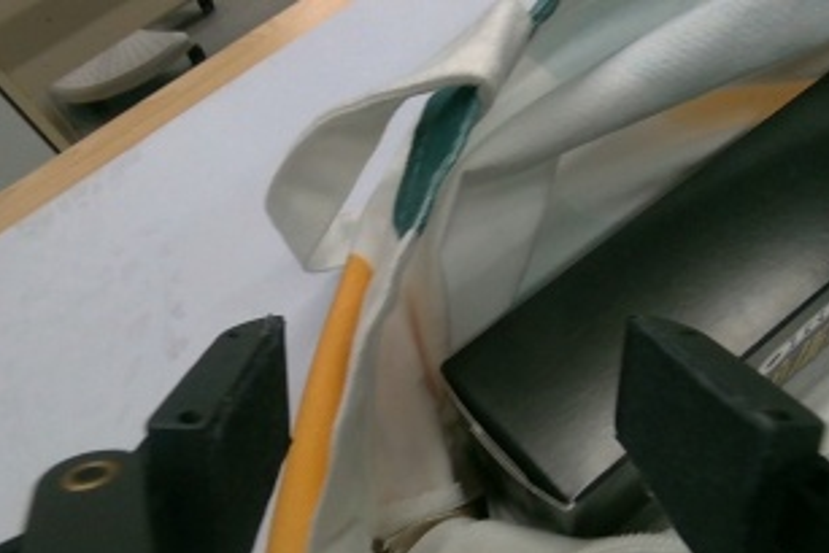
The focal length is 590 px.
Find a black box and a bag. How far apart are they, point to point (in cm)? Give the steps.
Black box: at (770, 249), depth ≈ 14.7 cm
Bag: at (590, 93), depth ≈ 16.3 cm
Gap in the image plane ≈ 6.1 cm
Depth gap = 16.3 - 14.7 = 1.6 cm
Total distance = √(gap in the image plane² + depth gap²) = √(6.1² + 1.6²) = 6.3 cm
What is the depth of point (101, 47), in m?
1.22
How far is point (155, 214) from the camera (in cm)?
32.6
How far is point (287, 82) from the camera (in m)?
0.37
